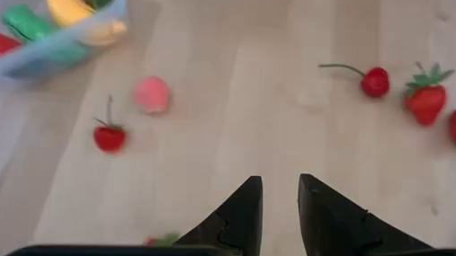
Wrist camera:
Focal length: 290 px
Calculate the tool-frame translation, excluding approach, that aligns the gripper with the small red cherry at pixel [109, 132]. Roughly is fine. 5 inches left, then 1 inch down
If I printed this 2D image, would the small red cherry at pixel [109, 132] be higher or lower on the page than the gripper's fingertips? Higher
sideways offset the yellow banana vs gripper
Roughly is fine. 7 inches left
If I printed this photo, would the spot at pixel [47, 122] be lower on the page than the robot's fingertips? No
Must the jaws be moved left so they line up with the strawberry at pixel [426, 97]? No
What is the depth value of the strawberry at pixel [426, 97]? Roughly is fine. 9 inches
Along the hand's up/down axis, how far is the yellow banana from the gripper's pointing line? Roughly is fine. 3 inches up
